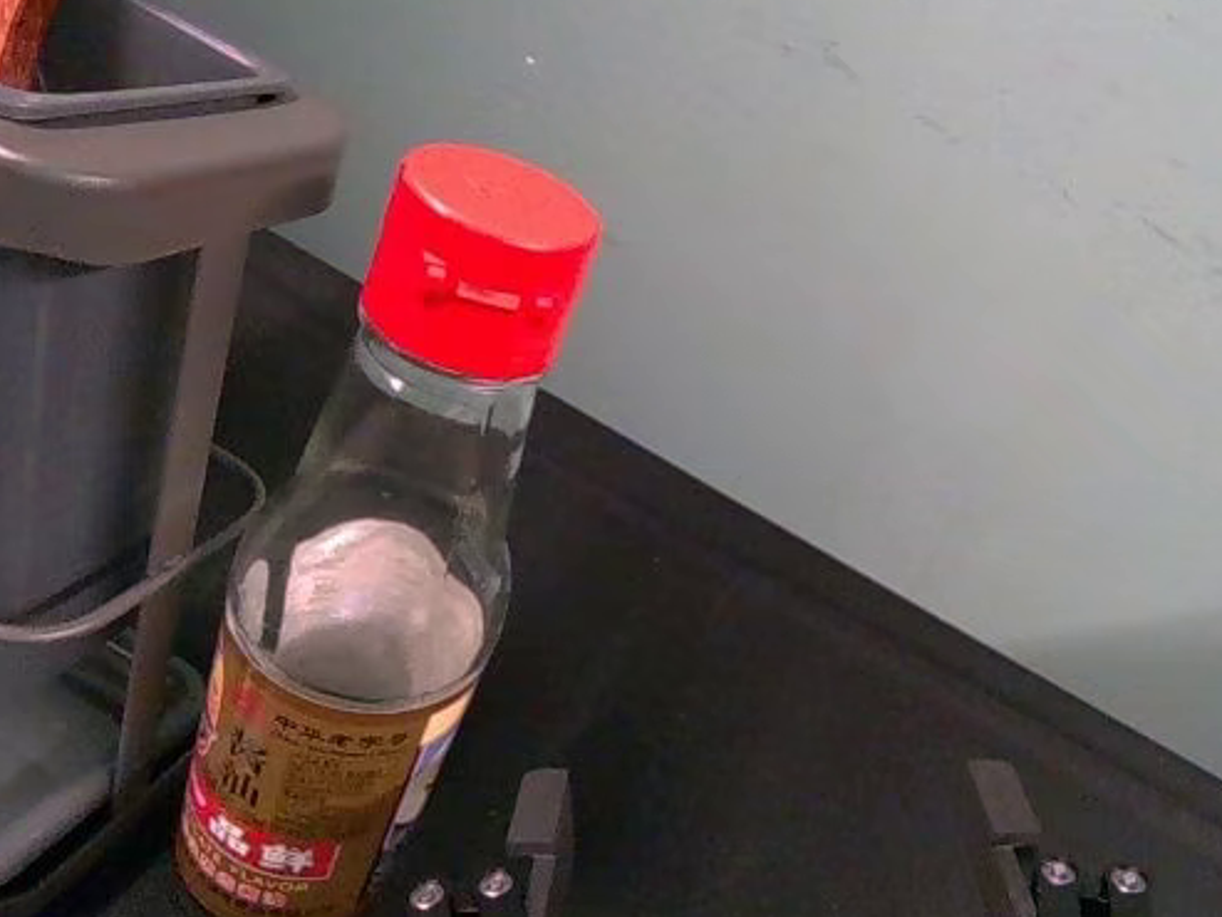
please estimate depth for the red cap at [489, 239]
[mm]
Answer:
The red cap at [489, 239] sits about 129 mm away.
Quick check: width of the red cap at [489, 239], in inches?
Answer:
About 1.1 in.
